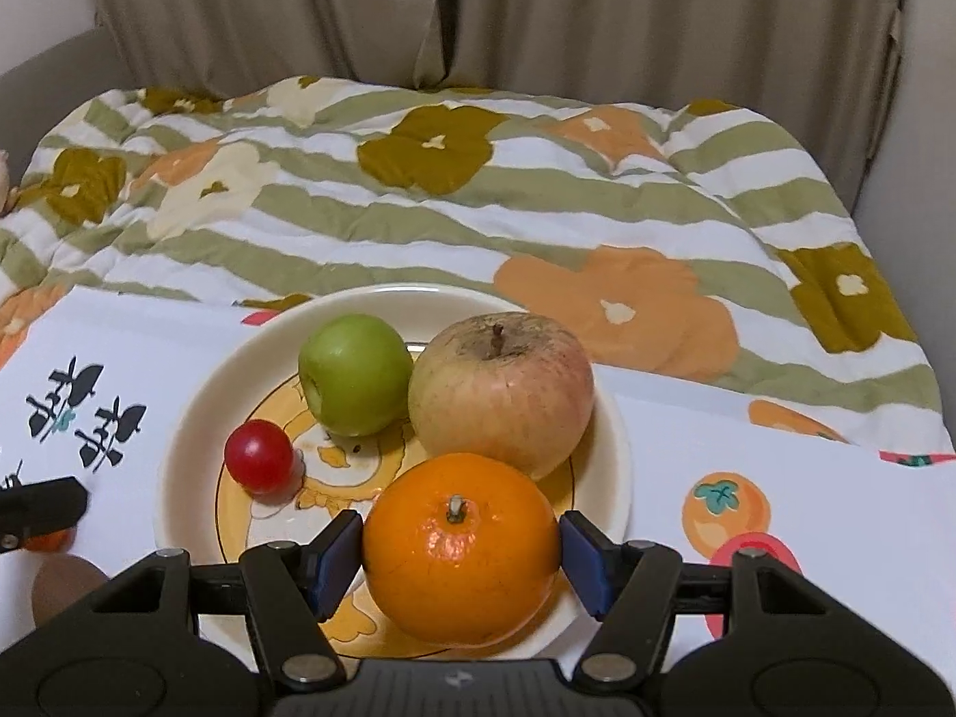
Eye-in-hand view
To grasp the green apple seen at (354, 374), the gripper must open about 51 mm.
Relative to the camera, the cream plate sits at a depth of 213 mm.
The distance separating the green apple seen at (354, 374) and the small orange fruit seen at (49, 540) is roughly 192 mm.
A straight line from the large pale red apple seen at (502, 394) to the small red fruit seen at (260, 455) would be 105 mm long.
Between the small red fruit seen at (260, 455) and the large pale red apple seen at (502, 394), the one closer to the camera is the large pale red apple.
